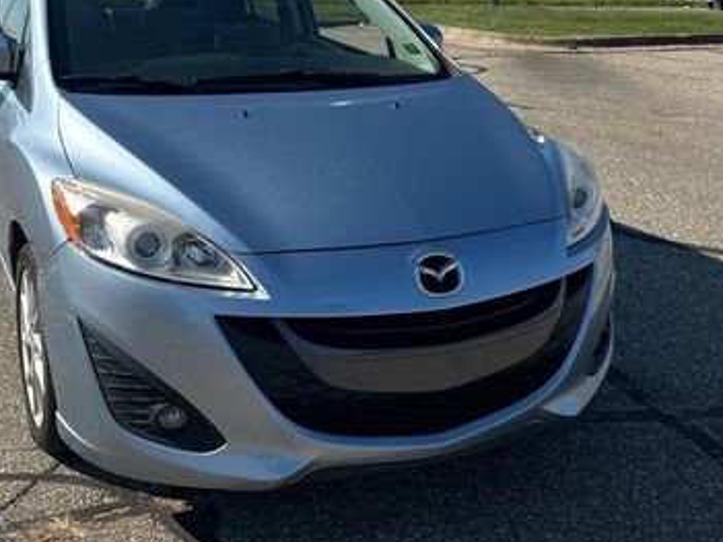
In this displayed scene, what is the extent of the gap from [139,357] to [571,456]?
150cm

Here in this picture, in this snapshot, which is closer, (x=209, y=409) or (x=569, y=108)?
(x=209, y=409)

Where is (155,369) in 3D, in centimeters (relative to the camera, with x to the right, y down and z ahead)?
(-54, 26, 264)

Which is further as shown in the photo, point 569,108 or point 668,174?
point 569,108

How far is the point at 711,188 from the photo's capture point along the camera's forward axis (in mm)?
7058

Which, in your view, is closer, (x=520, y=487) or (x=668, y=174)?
(x=520, y=487)

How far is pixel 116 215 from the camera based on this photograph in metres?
2.78

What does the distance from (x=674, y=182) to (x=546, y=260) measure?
4621 mm

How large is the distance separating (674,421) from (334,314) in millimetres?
1619

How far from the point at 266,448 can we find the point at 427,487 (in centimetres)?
72

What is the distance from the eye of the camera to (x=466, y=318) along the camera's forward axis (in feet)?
8.98

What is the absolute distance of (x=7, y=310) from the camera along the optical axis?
4443 millimetres

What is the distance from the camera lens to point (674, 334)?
4.44 meters

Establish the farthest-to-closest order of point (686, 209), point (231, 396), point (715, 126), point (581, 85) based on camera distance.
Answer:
1. point (581, 85)
2. point (715, 126)
3. point (686, 209)
4. point (231, 396)

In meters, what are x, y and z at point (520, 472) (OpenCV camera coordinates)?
(0.49, 0.63, 3.30)

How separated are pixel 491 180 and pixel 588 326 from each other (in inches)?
20.3

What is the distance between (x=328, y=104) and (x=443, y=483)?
51.1 inches

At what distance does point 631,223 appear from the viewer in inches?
240

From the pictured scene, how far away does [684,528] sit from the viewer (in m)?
3.06

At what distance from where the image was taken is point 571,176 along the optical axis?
11.1ft

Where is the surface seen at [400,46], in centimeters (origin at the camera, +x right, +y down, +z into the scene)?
(16, -94, 425)

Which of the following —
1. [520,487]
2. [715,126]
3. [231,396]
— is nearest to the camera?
[231,396]

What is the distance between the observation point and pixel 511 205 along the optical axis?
304cm
